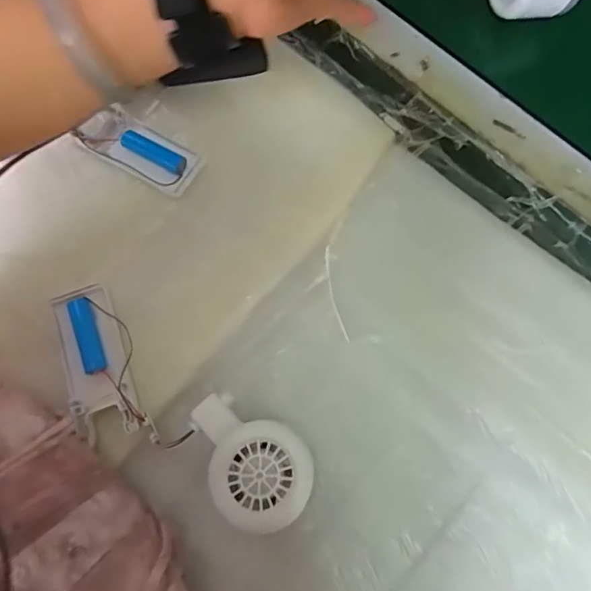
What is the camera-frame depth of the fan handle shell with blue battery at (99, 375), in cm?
33.1
